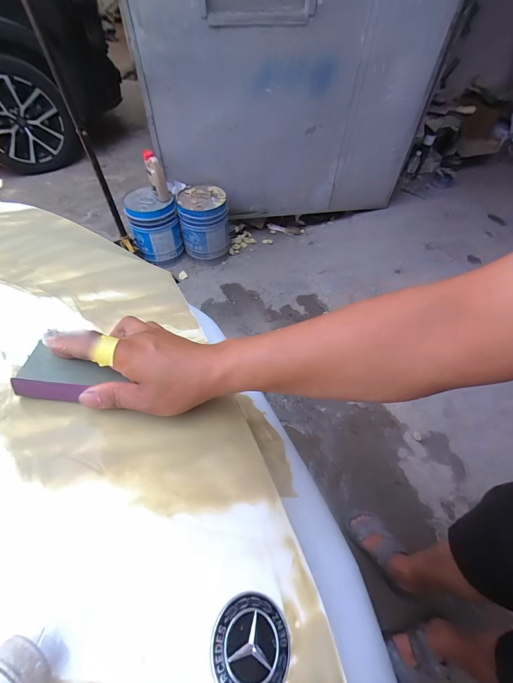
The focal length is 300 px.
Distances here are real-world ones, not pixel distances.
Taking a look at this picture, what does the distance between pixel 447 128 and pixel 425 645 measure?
267.7cm

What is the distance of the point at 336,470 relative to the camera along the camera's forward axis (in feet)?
3.492

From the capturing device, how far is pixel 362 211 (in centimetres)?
191.9

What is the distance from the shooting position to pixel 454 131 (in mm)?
2027

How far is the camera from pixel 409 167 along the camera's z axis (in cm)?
197.3

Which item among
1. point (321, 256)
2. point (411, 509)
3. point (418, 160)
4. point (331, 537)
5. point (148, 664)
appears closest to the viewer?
point (148, 664)

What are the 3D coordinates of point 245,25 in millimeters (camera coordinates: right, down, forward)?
(-40, -1170, 1104)

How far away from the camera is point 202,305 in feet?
5.063

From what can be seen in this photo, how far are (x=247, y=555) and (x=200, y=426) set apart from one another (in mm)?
115

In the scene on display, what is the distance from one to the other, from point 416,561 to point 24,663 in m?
0.932

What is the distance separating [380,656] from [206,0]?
1.725 metres

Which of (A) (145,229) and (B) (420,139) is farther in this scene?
(B) (420,139)

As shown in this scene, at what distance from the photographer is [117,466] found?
0.250 meters

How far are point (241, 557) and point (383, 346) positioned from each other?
0.663 ft

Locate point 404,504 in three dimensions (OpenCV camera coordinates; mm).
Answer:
(504, 556, 1013)

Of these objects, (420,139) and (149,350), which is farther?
(420,139)

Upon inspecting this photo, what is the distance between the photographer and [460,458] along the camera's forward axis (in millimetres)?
1086

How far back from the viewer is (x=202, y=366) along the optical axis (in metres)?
0.255

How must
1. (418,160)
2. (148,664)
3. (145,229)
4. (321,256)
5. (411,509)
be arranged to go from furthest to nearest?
1. (418,160)
2. (321,256)
3. (145,229)
4. (411,509)
5. (148,664)

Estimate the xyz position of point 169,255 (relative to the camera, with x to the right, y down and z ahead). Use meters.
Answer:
(-0.485, -0.480, 1.664)

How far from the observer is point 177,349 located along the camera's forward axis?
26.2cm

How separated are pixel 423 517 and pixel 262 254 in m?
1.484

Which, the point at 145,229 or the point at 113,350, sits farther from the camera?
the point at 145,229
